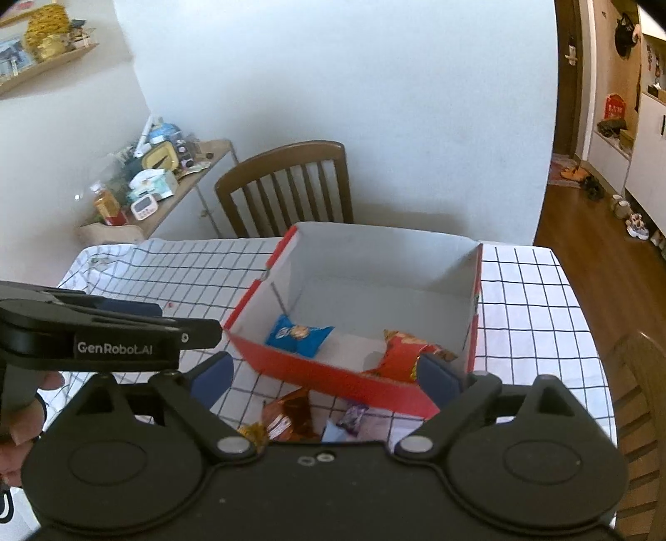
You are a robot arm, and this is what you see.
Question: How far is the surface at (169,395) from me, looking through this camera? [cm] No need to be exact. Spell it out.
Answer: seven centimetres

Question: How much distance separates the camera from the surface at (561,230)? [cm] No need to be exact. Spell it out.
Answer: one hundred fifty-six centimetres

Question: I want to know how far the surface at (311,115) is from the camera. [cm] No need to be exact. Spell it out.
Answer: one hundred two centimetres

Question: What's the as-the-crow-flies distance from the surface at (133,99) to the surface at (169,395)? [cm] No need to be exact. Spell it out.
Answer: one hundred forty-one centimetres

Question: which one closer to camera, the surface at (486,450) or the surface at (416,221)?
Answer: the surface at (486,450)

